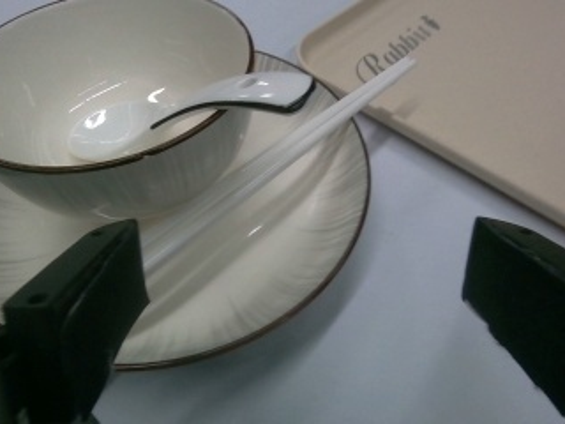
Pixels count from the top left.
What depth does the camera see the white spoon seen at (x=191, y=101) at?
~0.131 m
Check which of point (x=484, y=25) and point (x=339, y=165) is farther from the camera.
point (x=484, y=25)
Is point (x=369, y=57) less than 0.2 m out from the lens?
nope
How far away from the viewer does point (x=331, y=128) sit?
~0.191 m
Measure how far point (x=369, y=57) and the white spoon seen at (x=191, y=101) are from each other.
~0.179 m
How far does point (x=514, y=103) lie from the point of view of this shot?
~0.248 m
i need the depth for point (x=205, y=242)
~0.176 m
